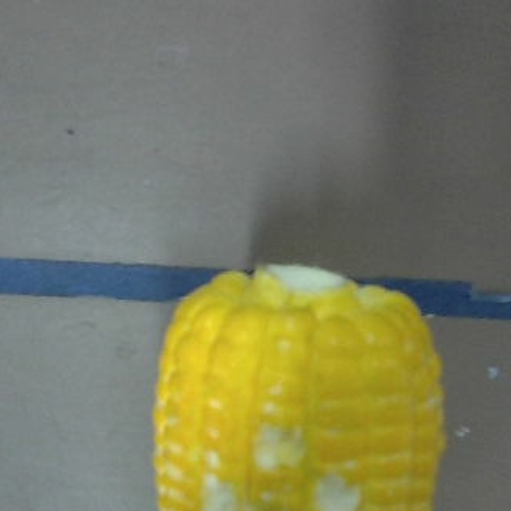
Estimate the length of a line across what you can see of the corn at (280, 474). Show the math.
Real size ≈ 5.3 cm
Endpoints: (156, 474), (436, 474)
Size in pixels = 436 - 156 = 280 px
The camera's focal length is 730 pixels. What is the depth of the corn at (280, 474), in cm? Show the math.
Distance = focal length · real size / size in pixels = 730 · 5.3 / 280 = 13.8 cm
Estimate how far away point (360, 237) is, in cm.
20.4
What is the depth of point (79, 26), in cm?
19.5
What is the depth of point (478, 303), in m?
0.207
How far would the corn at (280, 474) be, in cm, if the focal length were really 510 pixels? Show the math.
Distance = focal length · real size / size in pixels = 510 · 5.3 / 280 = 9.7 cm
